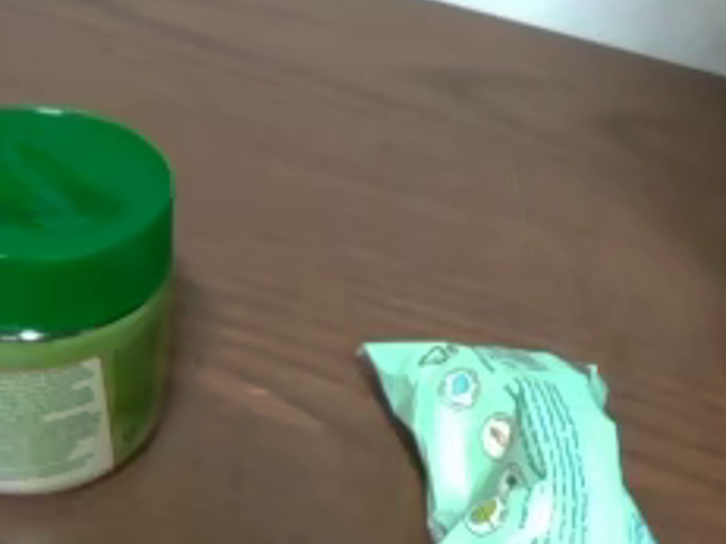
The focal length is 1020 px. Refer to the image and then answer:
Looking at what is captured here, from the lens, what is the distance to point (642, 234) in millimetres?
439

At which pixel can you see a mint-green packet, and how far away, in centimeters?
(532, 504), 24.5 centimeters

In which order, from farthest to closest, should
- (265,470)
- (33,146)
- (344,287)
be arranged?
(344,287) → (265,470) → (33,146)

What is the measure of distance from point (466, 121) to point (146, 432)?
0.25m

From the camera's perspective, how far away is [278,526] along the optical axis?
0.29m

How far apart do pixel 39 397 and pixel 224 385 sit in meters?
0.08

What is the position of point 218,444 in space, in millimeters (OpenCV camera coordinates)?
(-41, 51, 311)

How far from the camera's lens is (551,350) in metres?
0.37

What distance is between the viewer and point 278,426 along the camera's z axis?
32.0 centimetres

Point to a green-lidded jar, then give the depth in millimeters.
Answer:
(26, 294), 242 millimeters

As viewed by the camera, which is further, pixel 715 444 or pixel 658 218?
pixel 658 218

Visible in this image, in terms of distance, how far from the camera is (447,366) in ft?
0.96

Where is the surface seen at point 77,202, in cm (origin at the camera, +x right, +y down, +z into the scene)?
(-6.7, -1.7, 25.5)

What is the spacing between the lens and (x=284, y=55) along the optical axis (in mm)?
514

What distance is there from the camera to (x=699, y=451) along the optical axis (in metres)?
0.34

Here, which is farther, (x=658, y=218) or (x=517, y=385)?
(x=658, y=218)

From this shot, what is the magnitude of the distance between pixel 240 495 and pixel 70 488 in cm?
4.5

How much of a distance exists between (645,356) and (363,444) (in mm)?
120

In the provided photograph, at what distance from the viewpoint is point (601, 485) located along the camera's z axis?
0.25 meters
